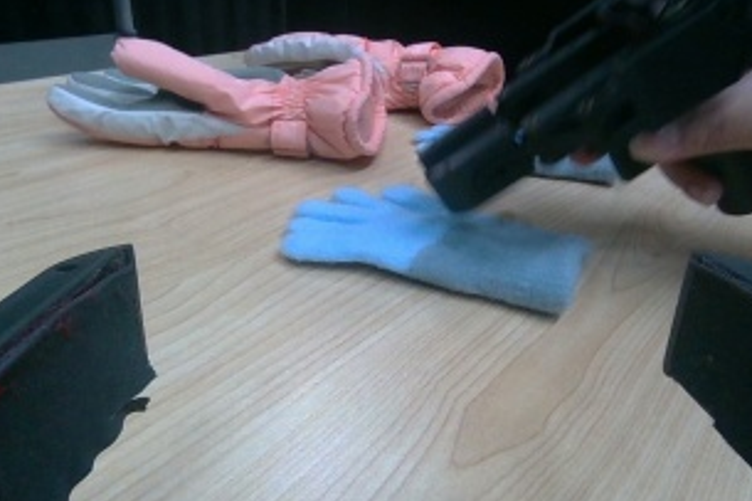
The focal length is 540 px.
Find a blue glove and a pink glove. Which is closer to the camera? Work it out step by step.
Blue glove: pixel (477, 255), depth ≈ 23.1 cm
Pink glove: pixel (309, 117), depth ≈ 31.9 cm
Compare the depths: 23.1 < 31.9
Answer: blue glove
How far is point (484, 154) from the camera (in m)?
0.212
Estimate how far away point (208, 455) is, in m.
0.152
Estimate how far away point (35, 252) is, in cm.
23.3
